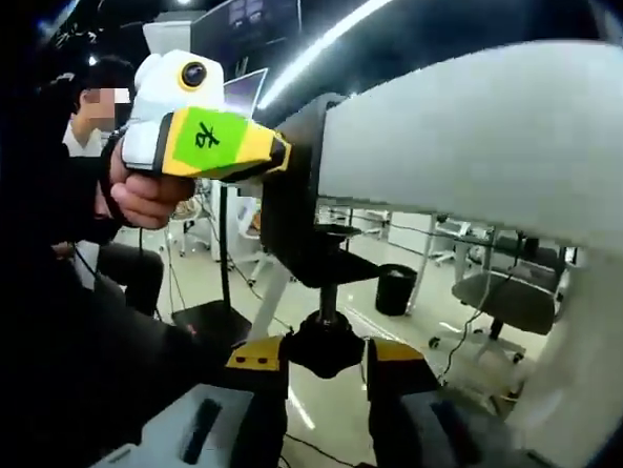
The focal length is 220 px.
Depth-wise, which is further back, point [159, 192] or point [380, 54]?
Answer:
point [380, 54]
I want to know how far point [381, 51] is from the camera. Answer in millimetres.
Answer:
approx. 2278 mm
Tell me whether point [164, 169] is closer to the camera than point [357, 418].
Answer:
yep
How far from the camera would you say point [247, 248] is (millimetres)?
Answer:
approx. 1900 mm
How far is point [357, 418] away from point [164, 169] (millimetres)?
Answer:
approx. 856 mm
What's the z-distance of point [157, 115] from the camera (millimetres)?
Answer:
approx. 109 mm
